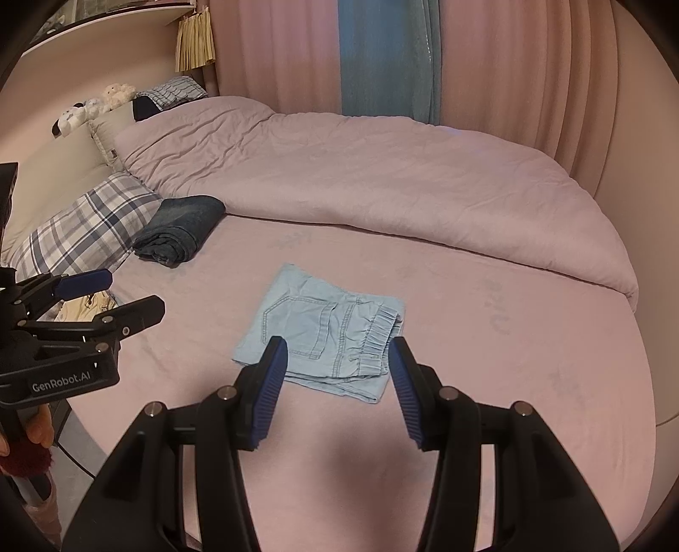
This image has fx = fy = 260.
- Less than 1200 mm from the camera: is that where the spot at pixel <250, 170> is?
- yes
- Estimate the distance from the camera to the spot at pixel <230, 412>. Reply in plain English.
- Around 72 mm.
- Which is the closer of the two, the spot at pixel <432, 119> or the spot at pixel <315, 364>? Reply in plain English.
- The spot at pixel <315, 364>, I think.
- In three-dimensional space, how far apart are the spot at pixel <315, 364> and the spot at pixel <432, 119>? Reply in plain English.
- approx 1041 mm
- Distance of the spot at pixel <230, 412> relative to the spot at pixel <250, 170>? Reply in plain English.
- My estimate is 751 mm.
- Check whether the distance from the camera to the spot at pixel <261, 480> exceeds 550 mm.
- no
